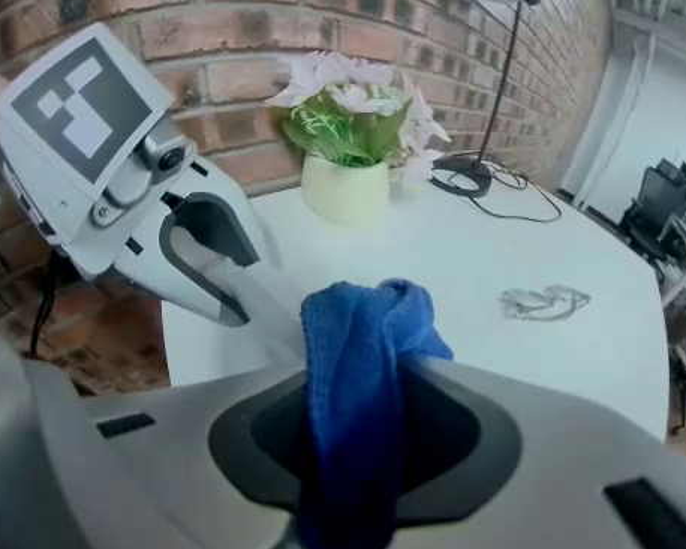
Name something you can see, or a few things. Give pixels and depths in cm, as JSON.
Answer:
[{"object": "blue cloth", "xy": [351, 359], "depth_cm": 8.5}]

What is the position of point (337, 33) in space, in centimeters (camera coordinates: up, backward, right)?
(31.8, -20.1, -1.8)

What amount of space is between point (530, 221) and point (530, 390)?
0.418 meters

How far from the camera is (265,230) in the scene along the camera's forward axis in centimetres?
27.3

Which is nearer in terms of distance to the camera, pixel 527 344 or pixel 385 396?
pixel 385 396

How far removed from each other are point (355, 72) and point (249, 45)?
13.5cm

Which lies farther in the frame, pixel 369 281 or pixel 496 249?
pixel 496 249

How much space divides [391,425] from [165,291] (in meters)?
0.136

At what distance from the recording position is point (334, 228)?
11.09 inches

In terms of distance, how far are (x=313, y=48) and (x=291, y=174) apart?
7.33 inches

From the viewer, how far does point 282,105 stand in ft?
0.649

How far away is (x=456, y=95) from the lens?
0.367 m

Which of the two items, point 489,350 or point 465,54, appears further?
point 465,54

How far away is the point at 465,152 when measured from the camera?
52.3 centimetres

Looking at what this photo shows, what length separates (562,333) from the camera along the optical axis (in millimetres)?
180

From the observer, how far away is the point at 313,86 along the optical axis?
0.175 m

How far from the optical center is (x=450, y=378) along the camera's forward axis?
7.5 centimetres

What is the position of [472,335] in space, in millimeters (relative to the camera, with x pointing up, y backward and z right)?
(-60, -188, 117)
